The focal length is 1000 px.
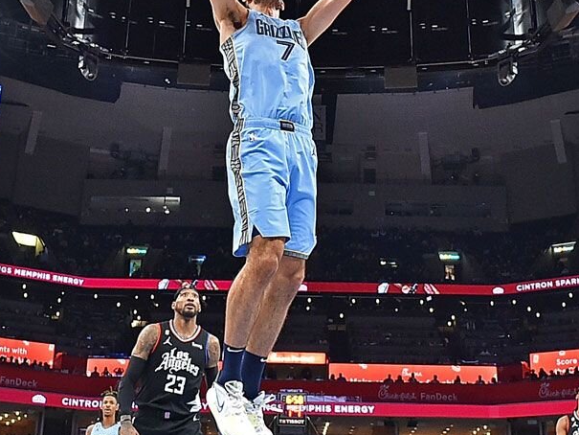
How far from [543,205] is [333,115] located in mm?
8899

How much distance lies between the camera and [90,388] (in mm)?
32081

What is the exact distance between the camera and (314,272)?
119 ft

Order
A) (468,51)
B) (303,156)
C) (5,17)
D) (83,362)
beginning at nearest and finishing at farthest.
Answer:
1. (303,156)
2. (468,51)
3. (5,17)
4. (83,362)

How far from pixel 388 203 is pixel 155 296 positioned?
382 inches

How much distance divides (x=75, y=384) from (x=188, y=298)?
25799mm

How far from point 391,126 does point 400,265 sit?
5.39m

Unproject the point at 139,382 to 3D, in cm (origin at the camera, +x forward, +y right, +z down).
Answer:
(721, -108, 117)

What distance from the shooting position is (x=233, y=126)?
5339mm

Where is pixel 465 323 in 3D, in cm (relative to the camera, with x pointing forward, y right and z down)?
(3847, 671, 399)

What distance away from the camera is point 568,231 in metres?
37.6

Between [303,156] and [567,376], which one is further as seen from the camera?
[567,376]

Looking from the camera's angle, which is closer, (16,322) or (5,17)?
(5,17)

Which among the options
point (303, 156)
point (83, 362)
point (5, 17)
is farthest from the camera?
point (83, 362)

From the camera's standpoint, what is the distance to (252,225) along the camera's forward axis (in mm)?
5039

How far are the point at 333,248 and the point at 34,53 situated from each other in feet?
44.1

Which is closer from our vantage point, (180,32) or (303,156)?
(303,156)

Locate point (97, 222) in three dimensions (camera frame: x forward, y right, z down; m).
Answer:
(37.81, -7.31, 0.16)

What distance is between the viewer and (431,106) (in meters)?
37.7

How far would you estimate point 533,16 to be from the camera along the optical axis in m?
18.0

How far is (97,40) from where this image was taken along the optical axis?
774 inches

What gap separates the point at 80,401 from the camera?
1242 inches

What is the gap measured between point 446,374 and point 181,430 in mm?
30178
